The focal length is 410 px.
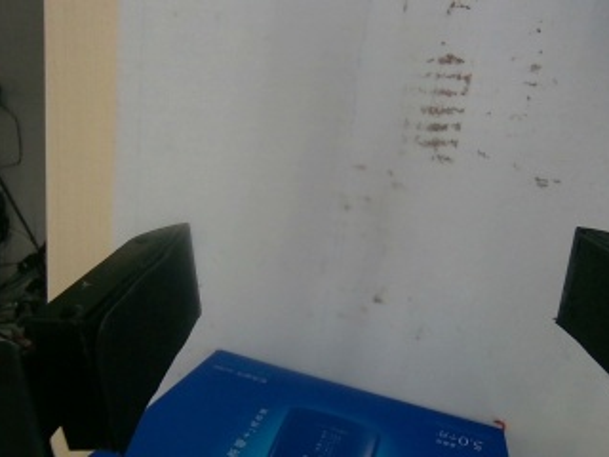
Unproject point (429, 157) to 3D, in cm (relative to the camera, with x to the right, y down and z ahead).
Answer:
(8.8, -5.1, 28.6)

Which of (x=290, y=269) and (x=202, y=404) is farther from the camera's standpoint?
(x=290, y=269)

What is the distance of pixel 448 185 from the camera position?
0.937 ft

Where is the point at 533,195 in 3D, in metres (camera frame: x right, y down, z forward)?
(0.157, -0.023, 0.270)

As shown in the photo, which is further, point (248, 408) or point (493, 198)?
point (248, 408)

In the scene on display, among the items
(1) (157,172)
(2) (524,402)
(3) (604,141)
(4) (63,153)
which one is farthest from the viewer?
(4) (63,153)

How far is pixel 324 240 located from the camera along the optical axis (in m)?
0.321

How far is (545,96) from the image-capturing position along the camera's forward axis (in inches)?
10.13

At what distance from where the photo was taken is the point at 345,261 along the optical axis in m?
0.319

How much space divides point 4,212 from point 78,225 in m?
1.140

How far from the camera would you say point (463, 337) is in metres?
0.302

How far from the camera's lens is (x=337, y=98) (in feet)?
0.979

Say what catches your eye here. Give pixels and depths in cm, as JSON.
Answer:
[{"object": "mat", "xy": [442, 105], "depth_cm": 27.7}]

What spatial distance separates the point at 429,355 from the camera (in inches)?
12.30

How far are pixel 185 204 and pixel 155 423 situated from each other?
16.6cm

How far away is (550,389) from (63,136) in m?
0.462

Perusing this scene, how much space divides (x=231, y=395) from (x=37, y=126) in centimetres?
124.0

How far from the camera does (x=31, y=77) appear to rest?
1216mm
